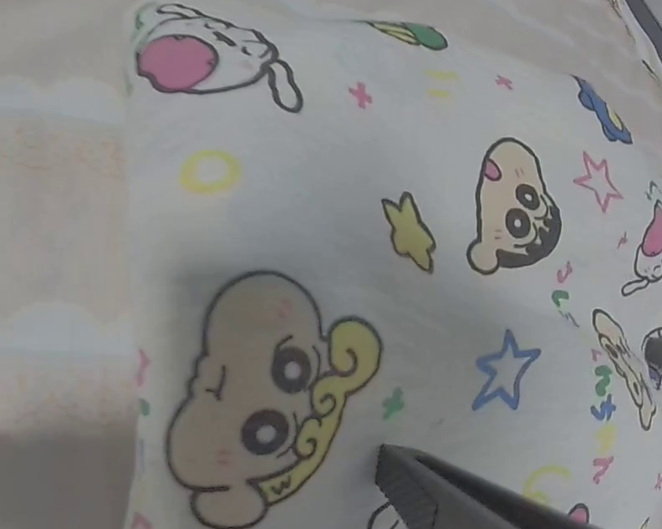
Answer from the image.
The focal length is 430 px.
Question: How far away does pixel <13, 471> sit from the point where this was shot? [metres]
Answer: 0.081 m

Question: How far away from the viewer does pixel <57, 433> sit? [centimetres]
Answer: 9.0 cm

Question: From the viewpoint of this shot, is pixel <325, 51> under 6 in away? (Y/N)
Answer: Y

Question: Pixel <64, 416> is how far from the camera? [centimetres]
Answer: 9.2 cm

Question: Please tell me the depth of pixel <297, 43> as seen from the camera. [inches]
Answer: 4.3 in

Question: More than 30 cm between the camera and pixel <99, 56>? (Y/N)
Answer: N

